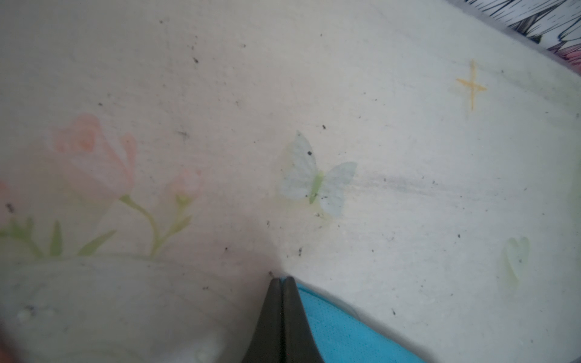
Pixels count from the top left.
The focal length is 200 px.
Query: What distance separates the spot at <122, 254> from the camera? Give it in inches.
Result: 3.1 in
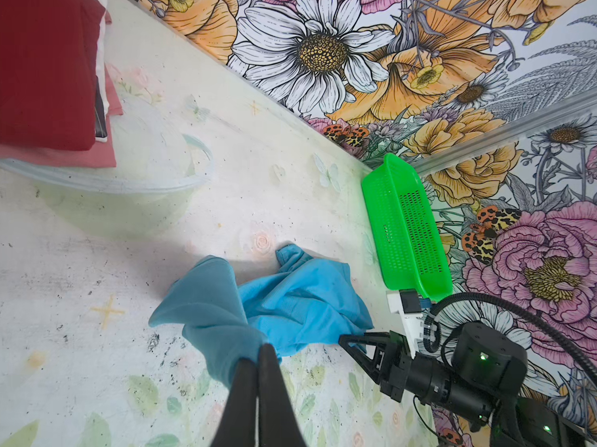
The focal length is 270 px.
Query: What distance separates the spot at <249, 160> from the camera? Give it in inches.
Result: 18.9 in
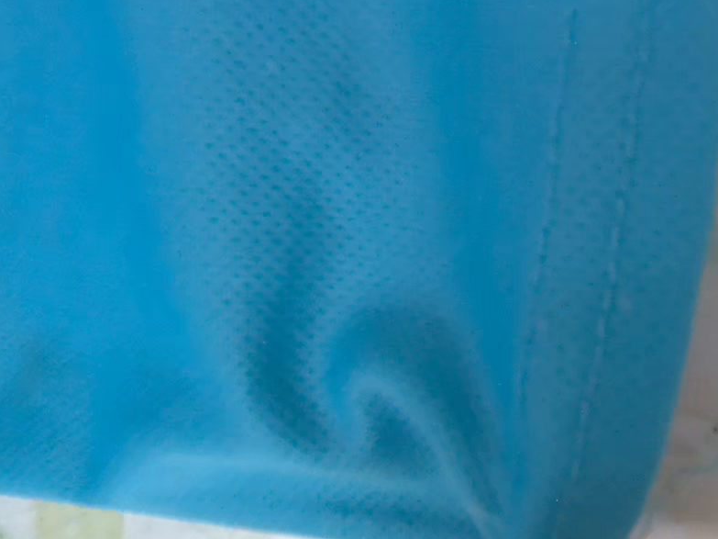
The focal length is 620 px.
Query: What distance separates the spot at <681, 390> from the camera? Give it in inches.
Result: 3.5 in
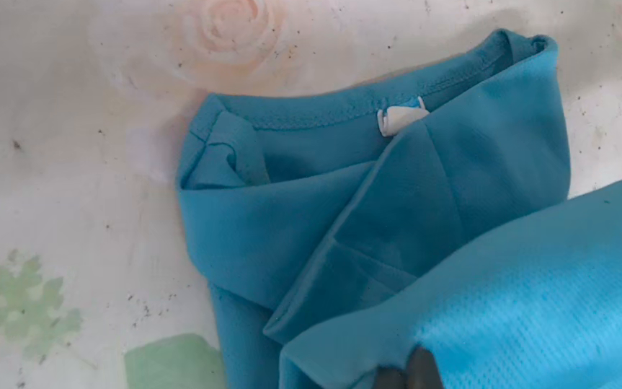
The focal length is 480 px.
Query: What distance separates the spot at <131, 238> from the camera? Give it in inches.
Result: 7.5 in
